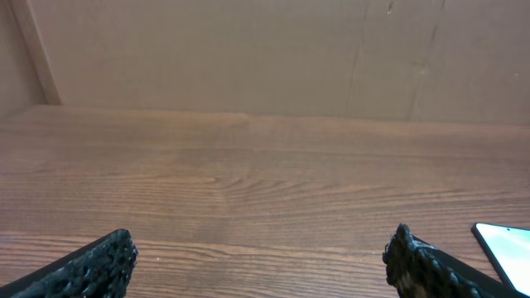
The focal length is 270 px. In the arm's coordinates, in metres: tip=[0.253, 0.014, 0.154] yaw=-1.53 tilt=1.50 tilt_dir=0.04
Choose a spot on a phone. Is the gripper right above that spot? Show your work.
Phone: pixel (503, 240)
Spot straight below the gripper: below the image
Error right in the image ≈ 0.280 m
Error up in the image ≈ 0.149 m
Image right, in the arm's axes = (cos(yaw), sin(yaw)) = (cos(-1.53), sin(-1.53)) = (0.041, -0.999)
Image up, in the arm's axes = (-sin(yaw), cos(yaw)) = (0.999, 0.041)
Move = error right × image right + error up × image up = 0.280 × (0.041, -0.999) + 0.149 × (0.999, 0.041) = (0.160, -0.274) m
Goal = tip + move = (0.253, 0.014) + (0.160, -0.274) = (0.413, -0.260) m
Distance to move = √(0.160² + (-0.274)²) = 0.317 m
Lined up (within 0.02 m)? 0.317 ≥ 0.02, so no
